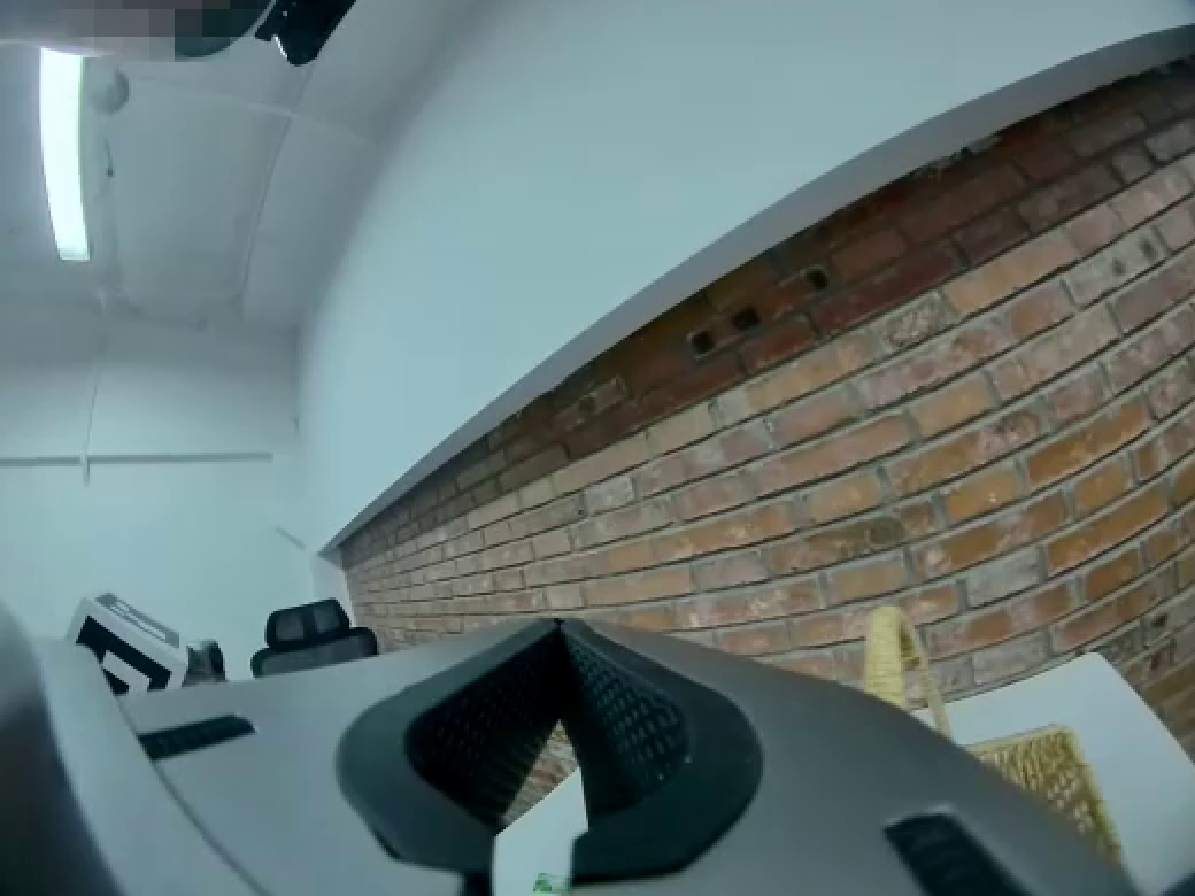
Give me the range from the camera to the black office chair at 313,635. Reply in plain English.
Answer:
The camera is separated from the black office chair at 313,635 by 1144 mm.
